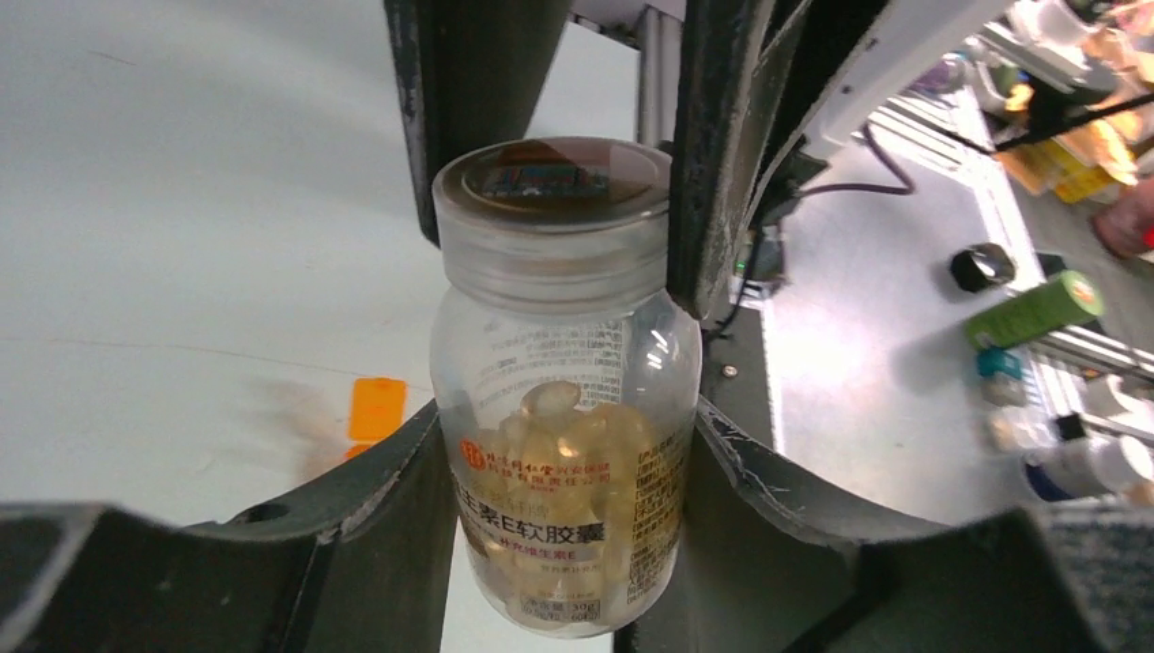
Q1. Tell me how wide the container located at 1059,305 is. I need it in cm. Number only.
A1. 4.3

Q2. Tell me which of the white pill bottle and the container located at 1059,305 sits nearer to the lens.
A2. white pill bottle

